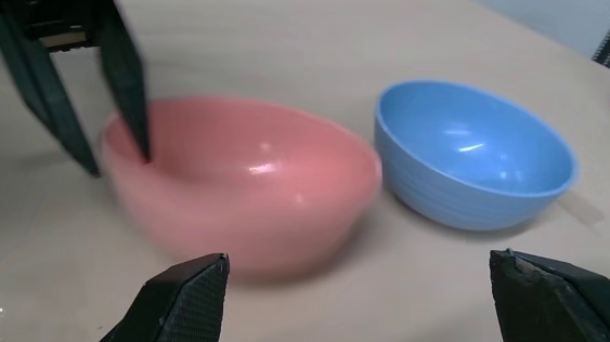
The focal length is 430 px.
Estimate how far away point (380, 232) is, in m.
0.260
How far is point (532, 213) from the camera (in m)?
0.245
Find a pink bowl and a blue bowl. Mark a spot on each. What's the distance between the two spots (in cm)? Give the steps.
Pink bowl: pixel (260, 182), depth: about 25.5 cm
Blue bowl: pixel (470, 159), depth: about 31.8 cm
Gap in the image plane: about 14.9 cm
Depth gap = 31.8 - 25.5 = 6.3 cm
Straight-line distance = sqrt(gap in the image plane^2 + depth gap^2) = sqrt(14.9^2 + 6.3^2) = 16.2 cm
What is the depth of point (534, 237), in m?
0.287
